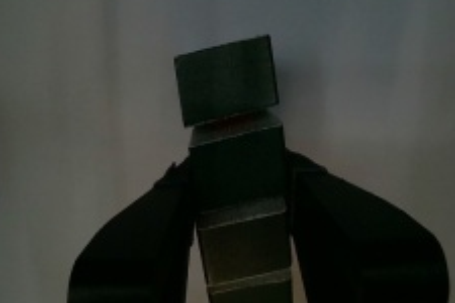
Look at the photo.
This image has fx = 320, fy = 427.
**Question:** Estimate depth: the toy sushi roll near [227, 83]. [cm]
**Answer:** About 11.6 centimeters from the camera.

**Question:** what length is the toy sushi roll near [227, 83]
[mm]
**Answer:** Around 35 millimeters long.

